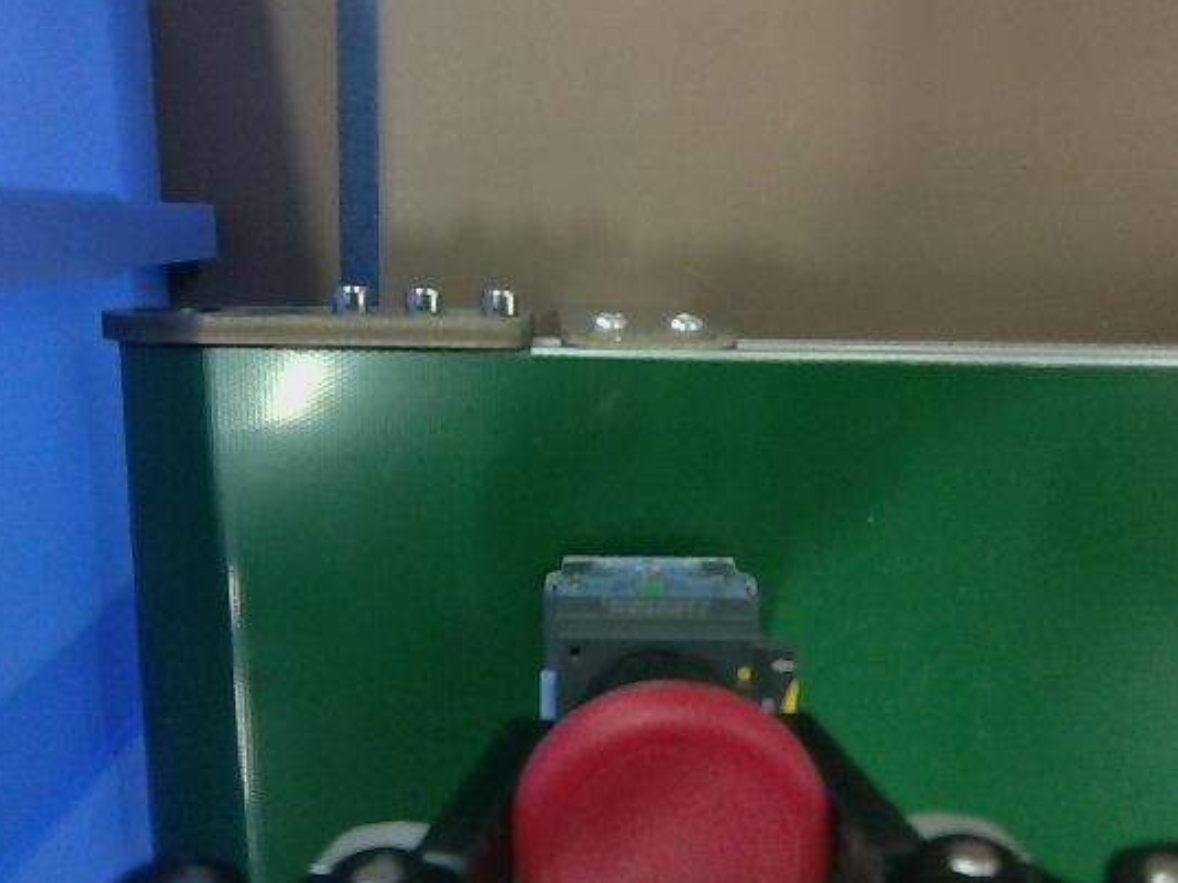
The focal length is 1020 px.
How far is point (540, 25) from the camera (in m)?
0.247
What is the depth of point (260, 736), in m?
0.201
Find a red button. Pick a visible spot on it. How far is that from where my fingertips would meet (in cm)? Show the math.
Where the fingertips would meet: pixel (653, 768), depth ≈ 16.0 cm
Red button: pixel (668, 804), depth ≈ 11.9 cm
Ahead = object depth - fingertip depth = 11.9 - 16.0 = -4.1 cm
Right of the fingertips ≈ -0.1 cm
Down from the fingertips ≈ -1.0 cm
Distance = √(ahead² + right² + down²) = √((-4.1)² + (-0.1)² + (-1.0)²) = 4.2 cm
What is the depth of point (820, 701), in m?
0.202
